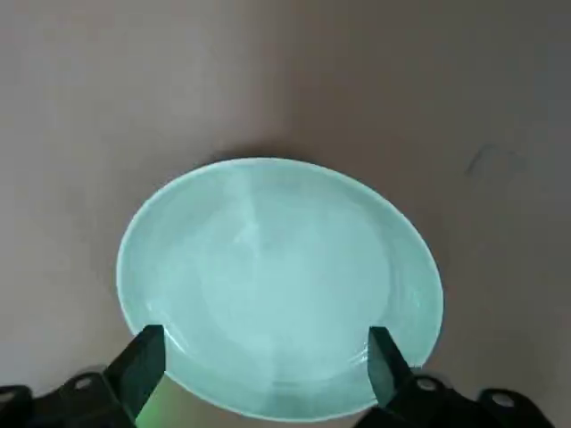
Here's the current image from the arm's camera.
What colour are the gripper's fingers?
The gripper's fingers are black.
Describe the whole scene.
A pale green, glossy oval-looking plate lies on a plain brownish-grey surface. Two black gripper fingers reach in from the bottom corners, over the lower edge of the plate. Nothing is on the plate.
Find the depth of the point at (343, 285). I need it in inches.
8.6 in
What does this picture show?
It shows an empty plate on a plain surface, with a gripper's two fingers at its lower edge.
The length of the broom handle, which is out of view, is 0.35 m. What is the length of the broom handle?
0.35 m
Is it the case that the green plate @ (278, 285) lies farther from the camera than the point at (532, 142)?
yep
